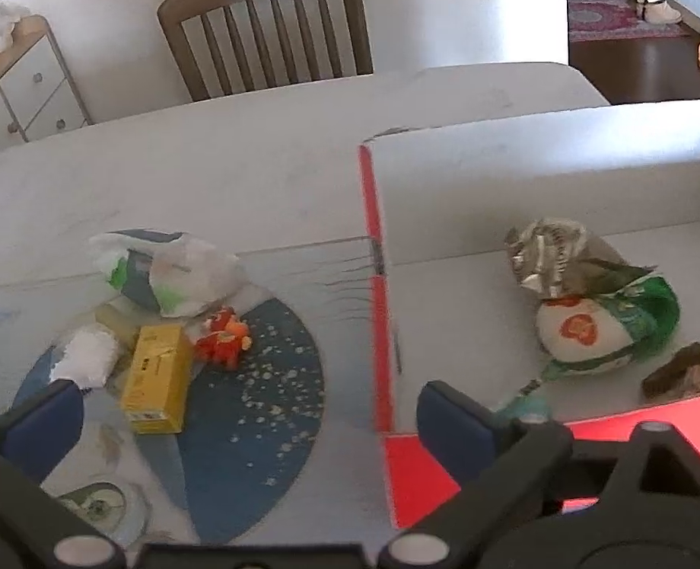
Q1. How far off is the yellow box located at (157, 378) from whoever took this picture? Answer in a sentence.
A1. The image puts the yellow box located at (157, 378) at a depth of 0.344 meters.

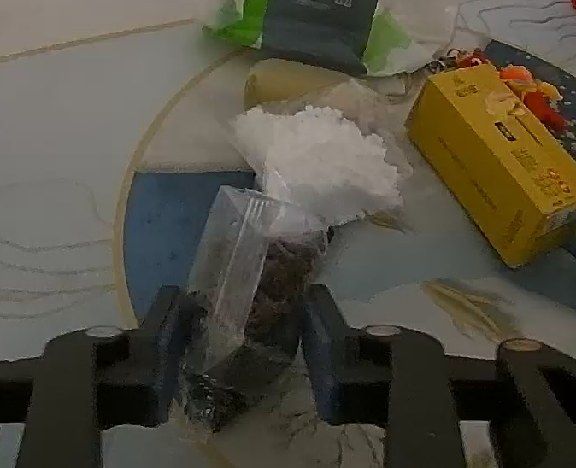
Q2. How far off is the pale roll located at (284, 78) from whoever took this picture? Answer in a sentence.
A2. The image puts the pale roll located at (284, 78) at a depth of 0.234 meters.

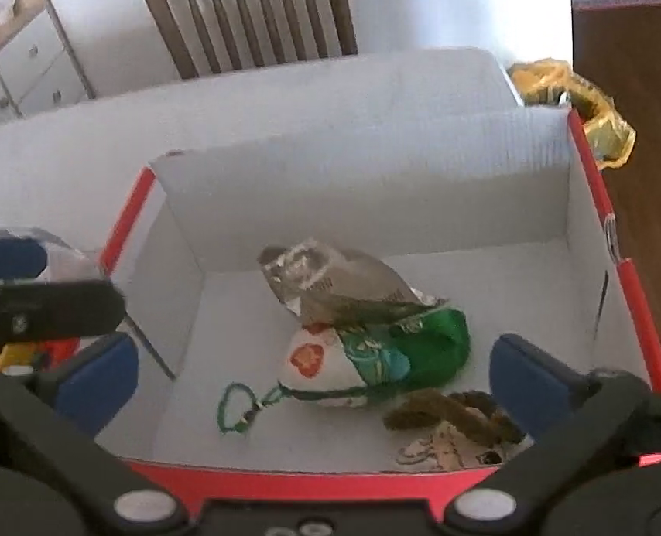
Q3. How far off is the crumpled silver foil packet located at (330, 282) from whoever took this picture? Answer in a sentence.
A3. The image puts the crumpled silver foil packet located at (330, 282) at a depth of 0.318 meters.

